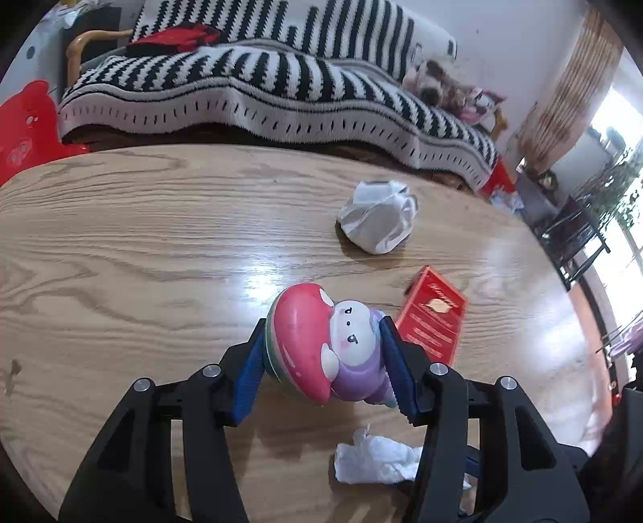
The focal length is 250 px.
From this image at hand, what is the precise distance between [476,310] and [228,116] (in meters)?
0.642

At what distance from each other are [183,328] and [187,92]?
615mm

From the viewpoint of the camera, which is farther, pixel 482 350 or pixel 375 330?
pixel 482 350

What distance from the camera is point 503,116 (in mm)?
713

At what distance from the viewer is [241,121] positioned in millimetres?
534

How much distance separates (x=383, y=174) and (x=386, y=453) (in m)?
0.324

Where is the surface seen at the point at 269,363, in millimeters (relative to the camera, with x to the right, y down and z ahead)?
(-23, 44, 100)

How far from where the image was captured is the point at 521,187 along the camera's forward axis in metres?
1.798

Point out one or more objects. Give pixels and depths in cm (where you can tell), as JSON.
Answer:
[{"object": "red plastic stool", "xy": [24, 125]}, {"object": "crumpled white paper ball", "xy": [378, 217], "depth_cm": 20.1}, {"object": "black-and-white striped blanket", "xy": [281, 81], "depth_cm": 50.8}, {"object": "red cigarette box", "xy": [434, 318], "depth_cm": 17.1}, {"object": "wooden table", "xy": [141, 241], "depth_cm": 16.0}]

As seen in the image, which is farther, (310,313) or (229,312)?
(229,312)

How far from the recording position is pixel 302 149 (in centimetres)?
65.4

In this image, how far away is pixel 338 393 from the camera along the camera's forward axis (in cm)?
9.9

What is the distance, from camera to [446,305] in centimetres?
18.2

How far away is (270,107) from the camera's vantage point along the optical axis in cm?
54.0

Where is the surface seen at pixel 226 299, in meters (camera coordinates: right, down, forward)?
(-0.066, 0.026, 0.160)

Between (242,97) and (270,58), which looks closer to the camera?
(242,97)

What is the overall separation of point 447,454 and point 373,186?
0.202 meters

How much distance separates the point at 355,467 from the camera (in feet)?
0.368
